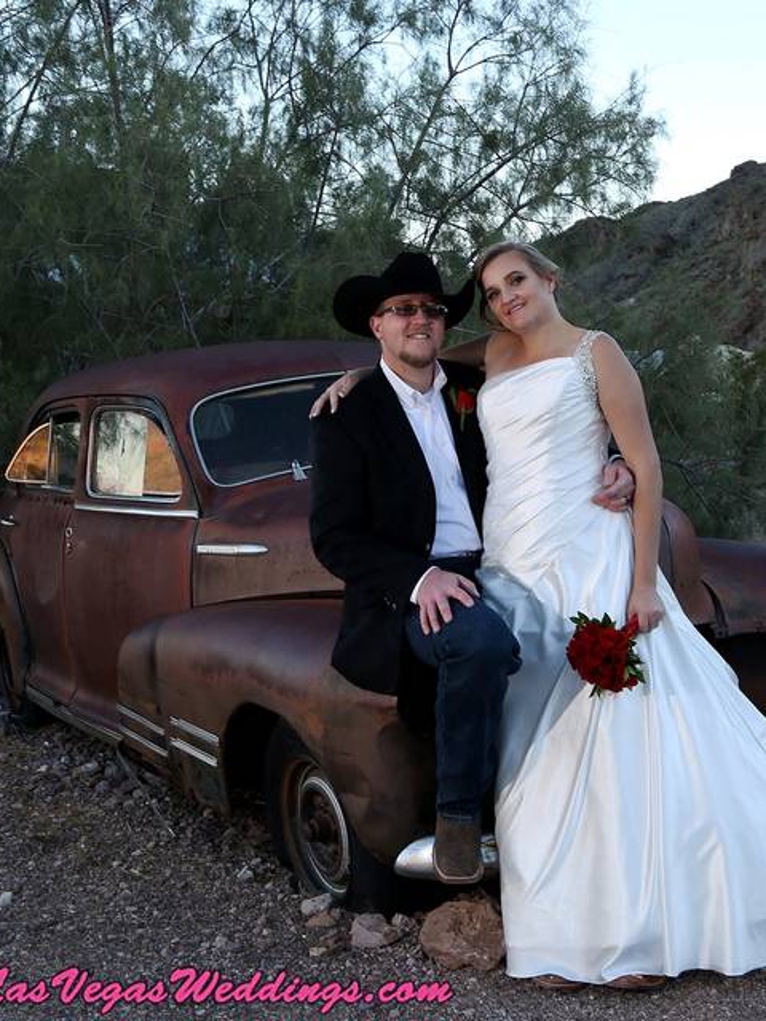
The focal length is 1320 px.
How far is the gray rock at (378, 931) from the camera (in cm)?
362.1
